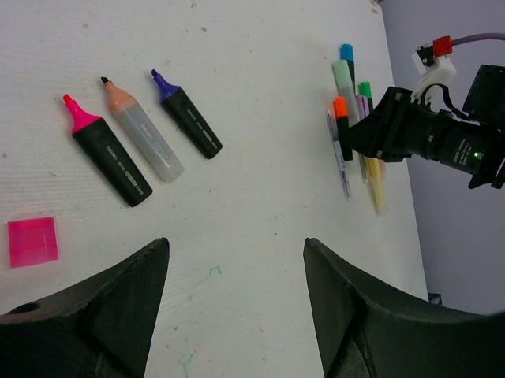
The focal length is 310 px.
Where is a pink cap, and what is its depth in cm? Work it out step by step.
Pixel: (32, 236)
Edge pixels: (30, 219), (34, 263)
Size in the image = sqrt((34 - 30)**2 + (263 - 219)**2) = 44 px
True size ~ 2.9 cm
Distance = focal length * true size / size in the image = 310 * 2.9 / 44 = 20.4 cm
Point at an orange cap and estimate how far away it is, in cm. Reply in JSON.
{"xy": [339, 102], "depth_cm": 49.1}
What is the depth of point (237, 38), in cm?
37.4
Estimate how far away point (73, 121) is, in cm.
23.9
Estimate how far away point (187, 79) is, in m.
0.317
